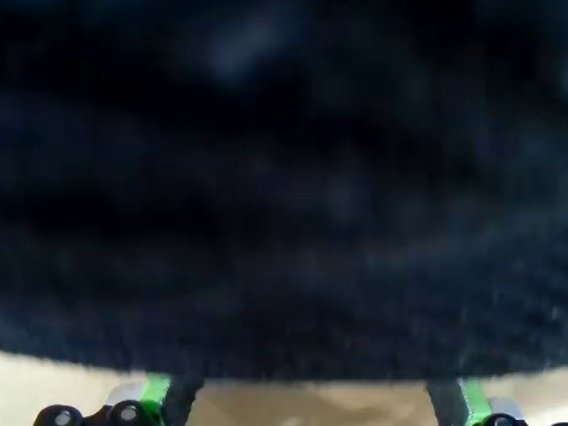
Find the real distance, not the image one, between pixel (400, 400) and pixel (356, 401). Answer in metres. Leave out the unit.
0.027
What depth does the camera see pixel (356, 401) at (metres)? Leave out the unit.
0.239
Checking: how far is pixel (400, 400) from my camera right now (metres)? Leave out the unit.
0.237
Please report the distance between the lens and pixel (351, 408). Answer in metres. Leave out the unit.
0.236
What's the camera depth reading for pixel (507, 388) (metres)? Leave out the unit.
0.239
